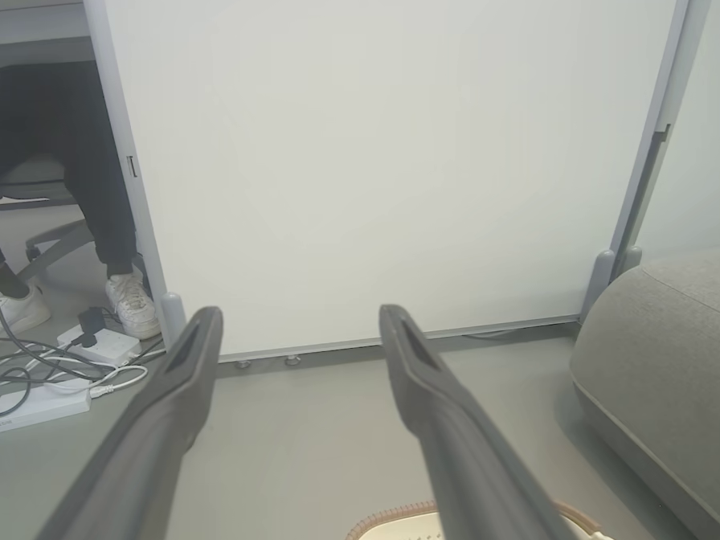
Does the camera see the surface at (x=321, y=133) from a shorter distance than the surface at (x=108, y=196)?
yes
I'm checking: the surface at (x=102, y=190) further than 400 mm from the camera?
yes
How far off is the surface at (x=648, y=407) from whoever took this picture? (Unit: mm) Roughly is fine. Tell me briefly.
588 mm or so.
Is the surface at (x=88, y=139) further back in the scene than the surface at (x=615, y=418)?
yes
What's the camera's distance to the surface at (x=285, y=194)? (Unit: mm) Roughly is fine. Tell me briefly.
Around 717 mm.
